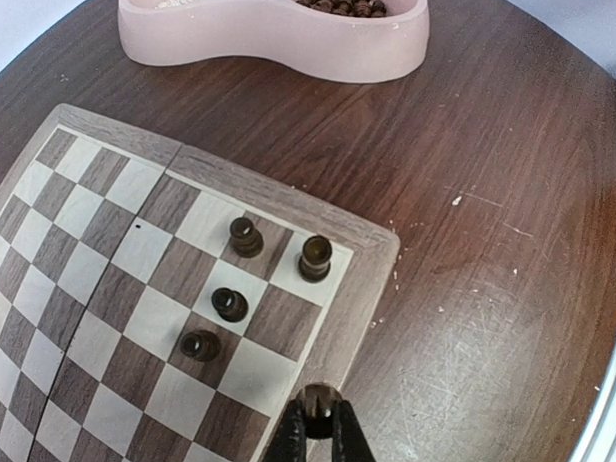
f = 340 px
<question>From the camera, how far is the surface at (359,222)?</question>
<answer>From the viewpoint of this photo, the surface at (359,222) is 7.2in away.</answer>
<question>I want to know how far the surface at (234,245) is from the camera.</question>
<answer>The distance between the lens and the surface at (234,245) is 6.4in.</answer>
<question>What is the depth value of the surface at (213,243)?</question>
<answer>The surface at (213,243) is at a depth of 6.9in.</answer>
